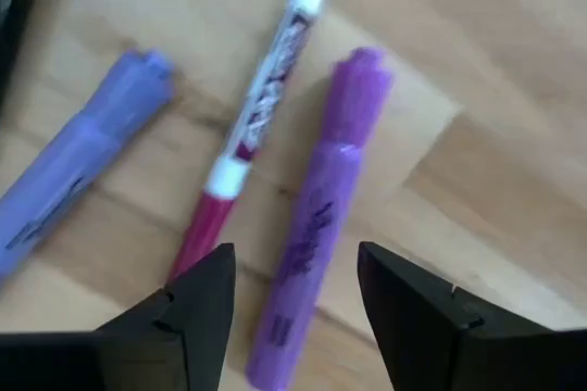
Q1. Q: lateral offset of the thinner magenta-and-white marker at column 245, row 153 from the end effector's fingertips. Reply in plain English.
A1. 1.6 cm to the left to line up with the thinner magenta-and-white marker at column 245, row 153.

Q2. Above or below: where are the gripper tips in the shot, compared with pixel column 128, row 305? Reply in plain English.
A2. The gripper tips appear above pixel column 128, row 305 in the shot.

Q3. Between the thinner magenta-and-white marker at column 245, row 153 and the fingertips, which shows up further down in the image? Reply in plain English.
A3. In the image, the fingertips appear further down.

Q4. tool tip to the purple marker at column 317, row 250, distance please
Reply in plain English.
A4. Close to 0.8 cm.

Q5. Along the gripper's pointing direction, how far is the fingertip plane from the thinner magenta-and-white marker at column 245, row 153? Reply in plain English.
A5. Approximately 1.3 cm.

